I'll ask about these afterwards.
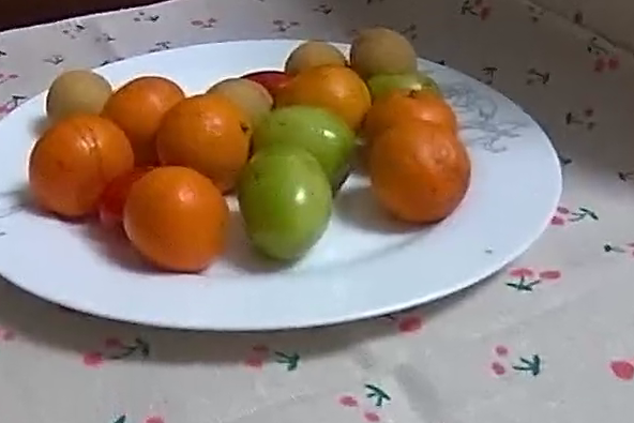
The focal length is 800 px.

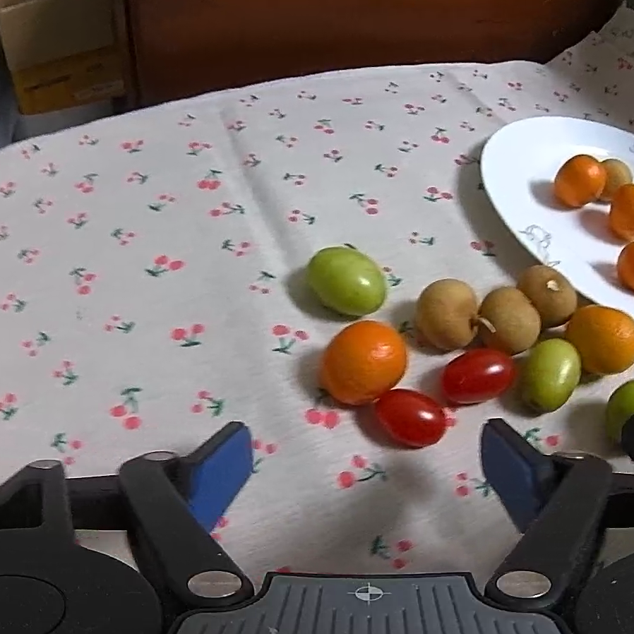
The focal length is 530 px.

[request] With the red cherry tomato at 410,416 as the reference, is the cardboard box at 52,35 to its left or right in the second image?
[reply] left
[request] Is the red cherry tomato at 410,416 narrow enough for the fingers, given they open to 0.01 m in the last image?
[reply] no
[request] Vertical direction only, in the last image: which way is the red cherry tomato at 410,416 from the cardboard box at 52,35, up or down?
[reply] down
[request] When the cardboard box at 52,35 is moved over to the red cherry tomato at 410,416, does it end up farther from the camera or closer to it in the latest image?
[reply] closer
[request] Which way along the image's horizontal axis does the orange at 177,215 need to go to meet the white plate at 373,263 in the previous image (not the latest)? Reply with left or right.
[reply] right
